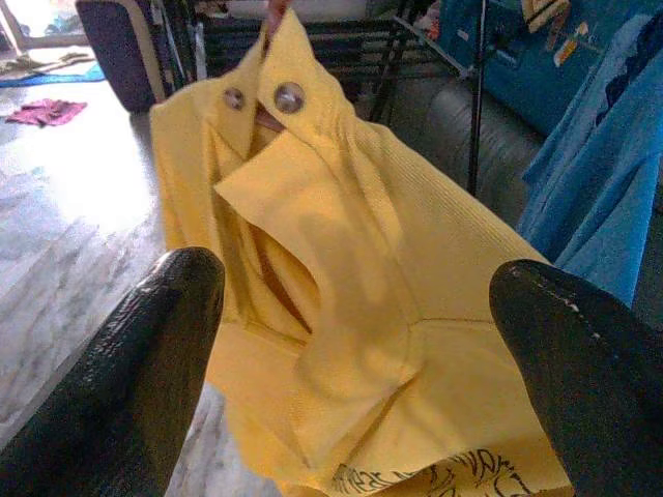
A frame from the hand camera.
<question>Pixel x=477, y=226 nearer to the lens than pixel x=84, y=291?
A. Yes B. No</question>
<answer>A</answer>
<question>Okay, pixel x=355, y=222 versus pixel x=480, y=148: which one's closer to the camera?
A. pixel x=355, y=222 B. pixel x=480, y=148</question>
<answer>A</answer>
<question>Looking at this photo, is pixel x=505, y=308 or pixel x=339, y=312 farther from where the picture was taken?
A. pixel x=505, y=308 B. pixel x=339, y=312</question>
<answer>B</answer>
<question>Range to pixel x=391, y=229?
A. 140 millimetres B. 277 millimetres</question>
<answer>A</answer>
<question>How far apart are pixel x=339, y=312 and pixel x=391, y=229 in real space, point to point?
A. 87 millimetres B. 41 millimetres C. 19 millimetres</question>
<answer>B</answer>
